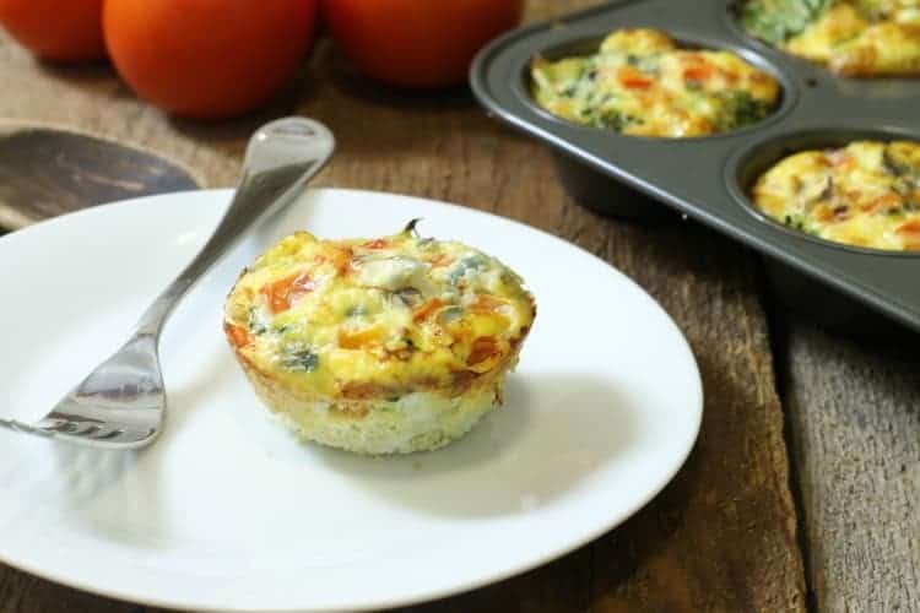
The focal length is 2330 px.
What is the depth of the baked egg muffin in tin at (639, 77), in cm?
69.4
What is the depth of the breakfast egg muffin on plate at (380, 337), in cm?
56.0
